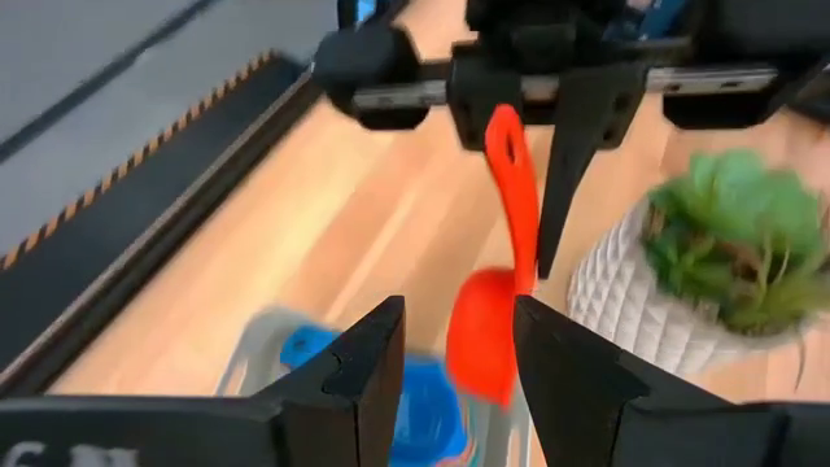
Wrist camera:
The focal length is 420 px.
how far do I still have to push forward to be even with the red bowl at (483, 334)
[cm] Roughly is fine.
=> about 5 cm
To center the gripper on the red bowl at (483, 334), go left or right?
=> right
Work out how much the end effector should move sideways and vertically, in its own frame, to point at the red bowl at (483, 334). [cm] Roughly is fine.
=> 2 cm right; 4 cm down
